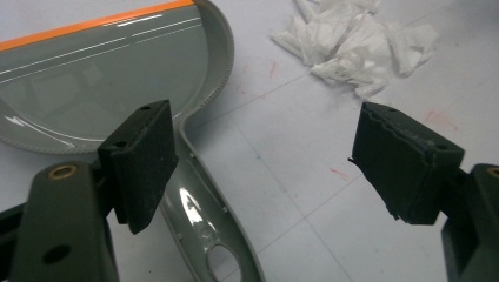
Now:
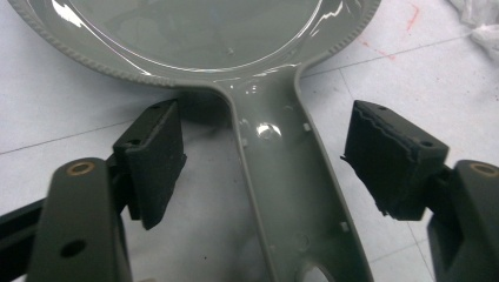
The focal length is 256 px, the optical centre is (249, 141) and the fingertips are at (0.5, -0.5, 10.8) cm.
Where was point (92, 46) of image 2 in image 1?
[34, 137]
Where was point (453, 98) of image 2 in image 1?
[309, 114]
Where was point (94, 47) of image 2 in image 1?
[36, 137]
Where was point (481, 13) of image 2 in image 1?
[312, 58]
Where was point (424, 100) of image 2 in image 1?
[290, 120]
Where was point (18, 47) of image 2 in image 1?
out of view
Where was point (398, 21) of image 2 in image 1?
[262, 73]
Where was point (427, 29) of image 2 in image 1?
[283, 74]
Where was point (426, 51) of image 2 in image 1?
[285, 87]
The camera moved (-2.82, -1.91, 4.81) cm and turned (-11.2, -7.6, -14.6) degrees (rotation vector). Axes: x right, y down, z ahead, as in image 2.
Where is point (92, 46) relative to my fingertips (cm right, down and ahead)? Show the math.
Same point in image 1: (34, 137)
Lens distortion: small
Without the rotation = (34, 137) rotated by (11.2, 7.6, 14.6) degrees = (92, 42)
Disparity in y = 42 − 46 = -4 px, too small to triangulate
Depth ≈ 11.2 cm
Right of the camera = (x − centre x) × depth / focal length = (92 − 249) × 11.2 / 256 = -6.9 cm
Down from the camera = (y − centre y) × depth / focal length = (46 − 141) × 11.2 / 256 = -4.2 cm
Offset = (right, down, depth) − fingertips = (-6.9, -4.2, 11.2) − (0.5, -0.5, 10.8) = (-7.4, -3.7, 0.4) cm
Would closing now pinch that exact spot? no
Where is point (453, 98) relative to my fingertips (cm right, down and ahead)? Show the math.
Same point in image 1: (309, 114)
Lens distortion: small
Without the rotation = (309, 114) rotated by (11.2, 7.6, 14.6) degrees = (361, 82)
Disparity in x = 361 − 453 = -92 px
Pixels from centre = 361 − 249 = 112 px
Depth = (focal length × move right − pixels from centre × move ahead) / disparity = (256 × (-2.82) − 112 × 4.81) / (-92) = (-721.92 − 538.72) / (-92) = -1260.64 / (-92) = 13.7 cm
Right of the camera = (x − centre x) × depth / focal length = (453 − 249) × 13.7 / 256 = 10.9 cm
Down from the camera = (y − centre y) × depth / focal length = (98 − 141) × 13.7 / 256 = -2.3 cm
Offset = (right, down, depth) − fingertips = (10.9, -2.3, 13.7) − (0.5, -0.5, 10.8) = (10.4, -1.8, 2.9) cm
Would closing now pinch that exact spot? no
